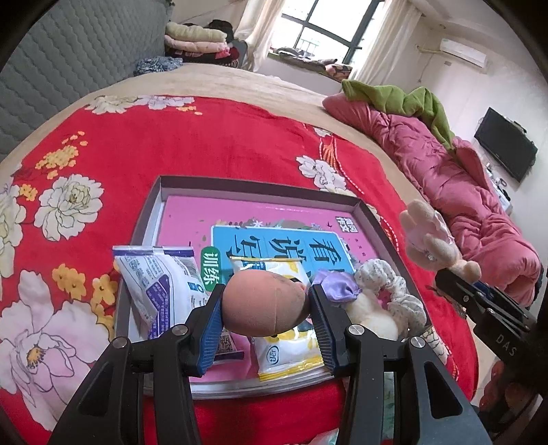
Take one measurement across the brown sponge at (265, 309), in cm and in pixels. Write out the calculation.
Actual size ≈ 3.6 cm
Endpoints: (265, 270), (265, 337)
Size in the image = 337 - 270 = 67 px
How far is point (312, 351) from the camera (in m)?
0.150
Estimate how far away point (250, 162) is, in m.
0.335
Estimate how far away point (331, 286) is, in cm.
18.0
